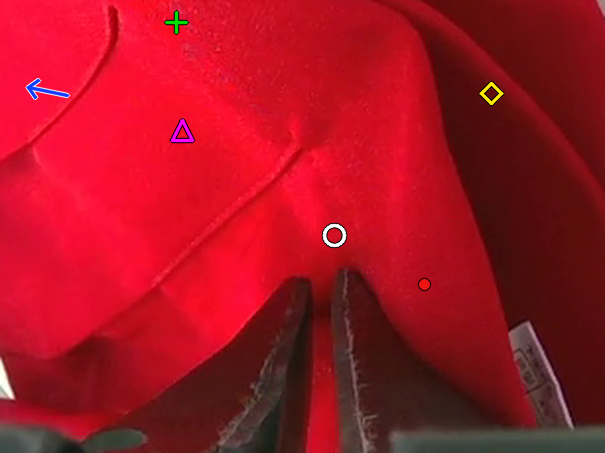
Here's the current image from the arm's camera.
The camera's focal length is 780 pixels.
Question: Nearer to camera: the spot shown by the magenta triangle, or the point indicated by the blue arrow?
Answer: That's the spot shown by the magenta triangle.

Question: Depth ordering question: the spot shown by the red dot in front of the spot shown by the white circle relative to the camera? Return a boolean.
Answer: true

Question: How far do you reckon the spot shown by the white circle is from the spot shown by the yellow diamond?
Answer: About 4.3 cm.

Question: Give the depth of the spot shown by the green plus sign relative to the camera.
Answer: About 13.9 cm from the camera.

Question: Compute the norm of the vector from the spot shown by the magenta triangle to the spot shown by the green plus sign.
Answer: They're about 4.0 cm apart.

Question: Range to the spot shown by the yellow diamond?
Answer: 11.7 cm.

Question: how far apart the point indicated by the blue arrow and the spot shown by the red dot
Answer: Roughly 14.4 cm.

